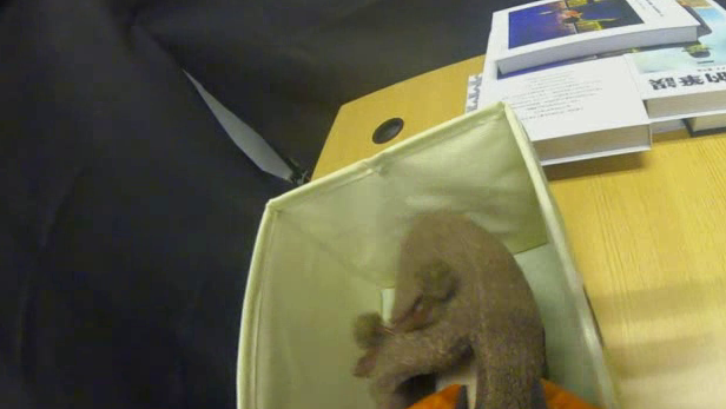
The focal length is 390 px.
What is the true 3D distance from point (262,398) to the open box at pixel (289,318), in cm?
6.9
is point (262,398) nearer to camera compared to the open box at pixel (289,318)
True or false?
true
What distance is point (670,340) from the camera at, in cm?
19.9
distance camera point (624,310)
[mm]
237
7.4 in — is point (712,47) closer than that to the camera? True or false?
false
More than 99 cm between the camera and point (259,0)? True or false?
false
